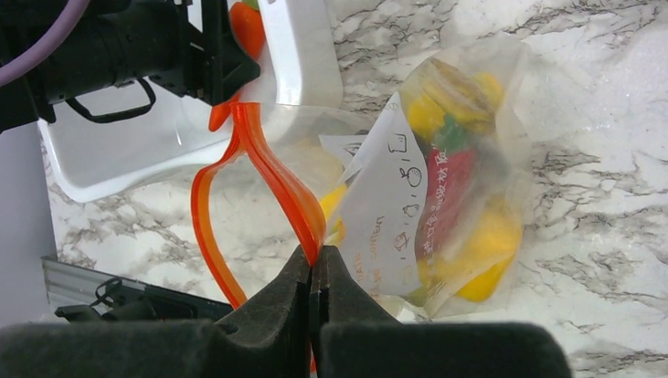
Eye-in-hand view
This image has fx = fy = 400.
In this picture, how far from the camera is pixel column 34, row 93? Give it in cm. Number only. 25.4
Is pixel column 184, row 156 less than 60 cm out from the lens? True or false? True.
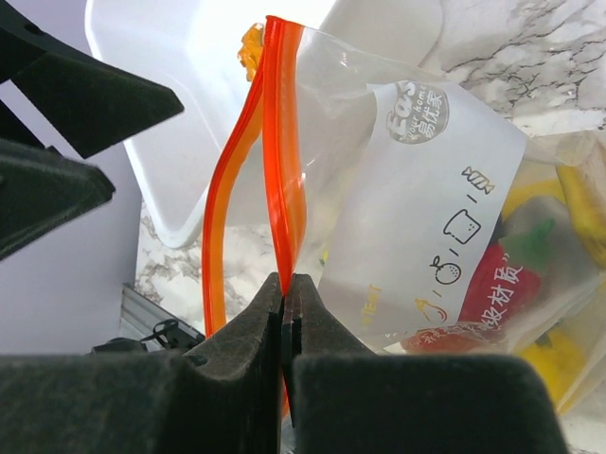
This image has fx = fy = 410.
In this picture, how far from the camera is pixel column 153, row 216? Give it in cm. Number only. 38.8
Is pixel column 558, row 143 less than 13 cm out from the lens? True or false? False.
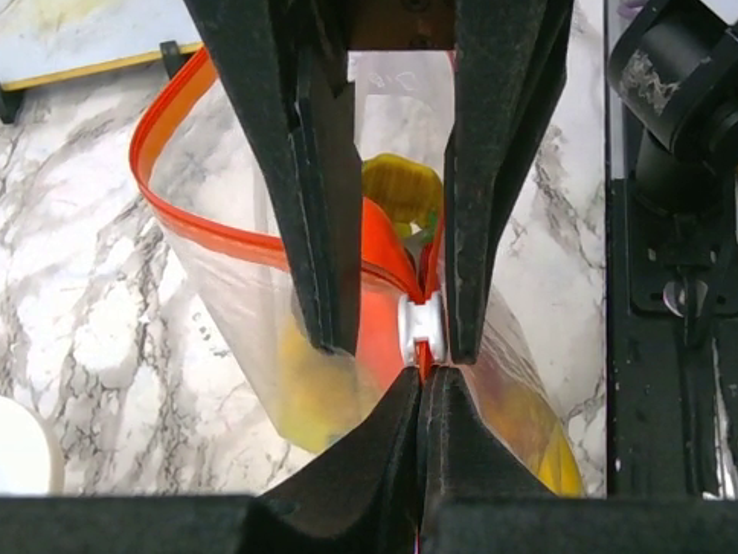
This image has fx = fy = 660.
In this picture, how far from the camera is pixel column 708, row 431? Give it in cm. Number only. 35.4
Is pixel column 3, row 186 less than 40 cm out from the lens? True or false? False.
